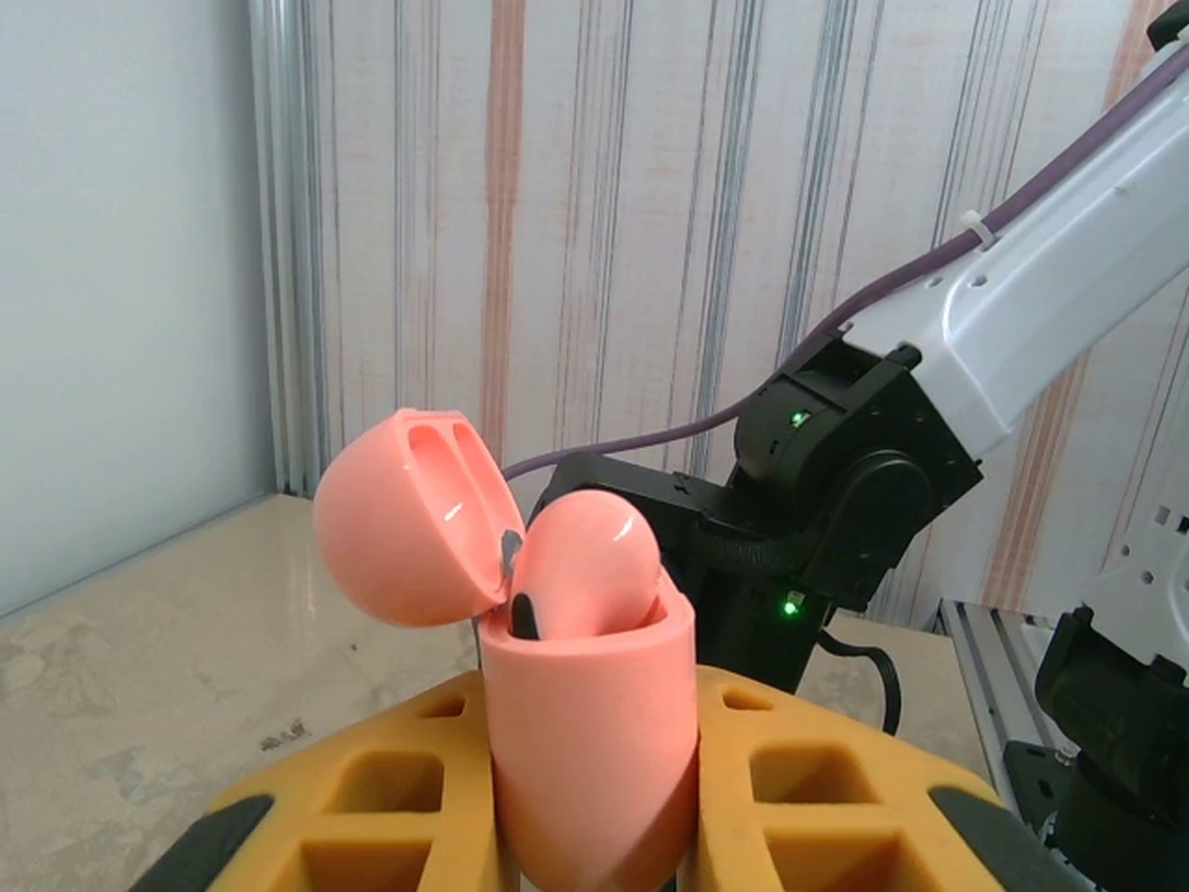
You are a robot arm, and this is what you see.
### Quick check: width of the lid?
0.8 in

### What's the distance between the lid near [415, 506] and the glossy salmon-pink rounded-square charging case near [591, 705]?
1.0 in

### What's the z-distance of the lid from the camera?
2.8 in

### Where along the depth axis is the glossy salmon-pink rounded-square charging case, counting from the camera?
2.5 in

